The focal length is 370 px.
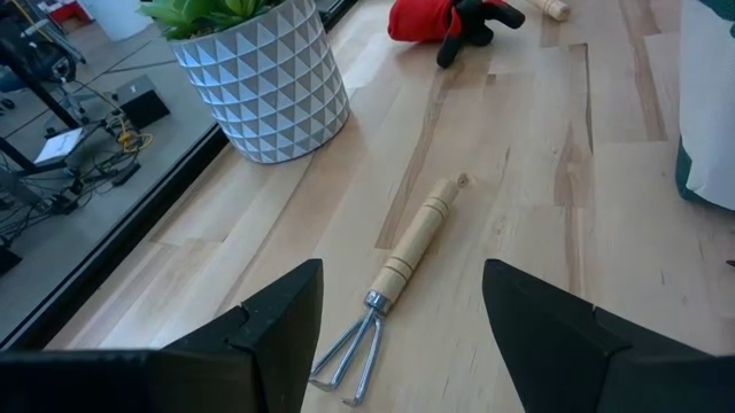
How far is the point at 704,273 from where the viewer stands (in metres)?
0.18

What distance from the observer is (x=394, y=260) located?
22.0cm

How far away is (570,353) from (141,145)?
10.888 ft

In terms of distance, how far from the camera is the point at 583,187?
237mm

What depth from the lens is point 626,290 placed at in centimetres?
18.5

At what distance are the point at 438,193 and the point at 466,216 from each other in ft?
0.09

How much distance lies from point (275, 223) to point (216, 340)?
24.5cm

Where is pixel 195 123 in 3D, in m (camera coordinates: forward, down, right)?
(2.804, -0.654, -1.325)

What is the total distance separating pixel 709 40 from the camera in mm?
168

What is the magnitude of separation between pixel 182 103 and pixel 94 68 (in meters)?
2.23

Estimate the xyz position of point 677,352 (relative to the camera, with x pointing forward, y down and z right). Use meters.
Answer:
(0.057, 0.022, 0.048)

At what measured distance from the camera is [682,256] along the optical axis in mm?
189

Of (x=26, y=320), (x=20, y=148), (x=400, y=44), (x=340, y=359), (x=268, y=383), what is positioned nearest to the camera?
(x=268, y=383)

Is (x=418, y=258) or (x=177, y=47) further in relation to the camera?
(x=177, y=47)

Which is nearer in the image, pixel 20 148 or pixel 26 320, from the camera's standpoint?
pixel 26 320

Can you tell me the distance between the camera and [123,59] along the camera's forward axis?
4.48 metres

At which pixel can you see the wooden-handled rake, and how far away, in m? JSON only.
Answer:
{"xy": [404, 255], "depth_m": 0.221}

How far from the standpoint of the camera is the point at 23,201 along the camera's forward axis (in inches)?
94.63
